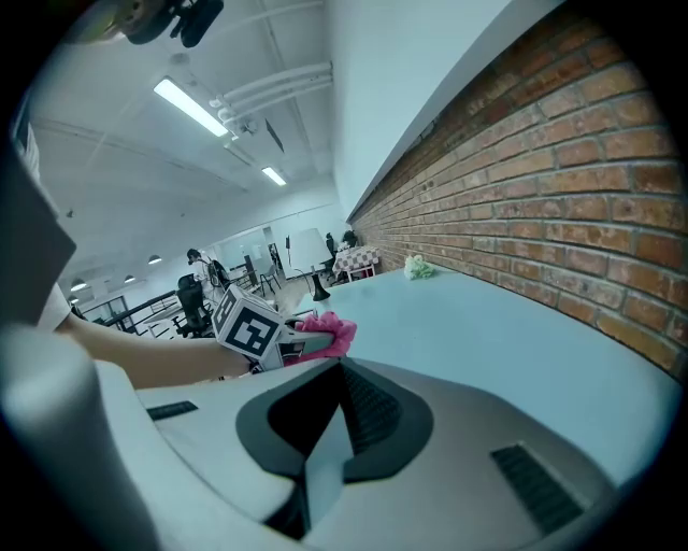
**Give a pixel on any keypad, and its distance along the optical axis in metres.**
Can't see any keypad.

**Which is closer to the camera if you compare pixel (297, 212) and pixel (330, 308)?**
pixel (330, 308)

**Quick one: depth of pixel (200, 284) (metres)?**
1.984

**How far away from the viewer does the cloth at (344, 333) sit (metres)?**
0.289

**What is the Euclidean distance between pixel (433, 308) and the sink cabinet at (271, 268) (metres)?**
Not in this picture.

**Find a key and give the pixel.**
Can't see any key.

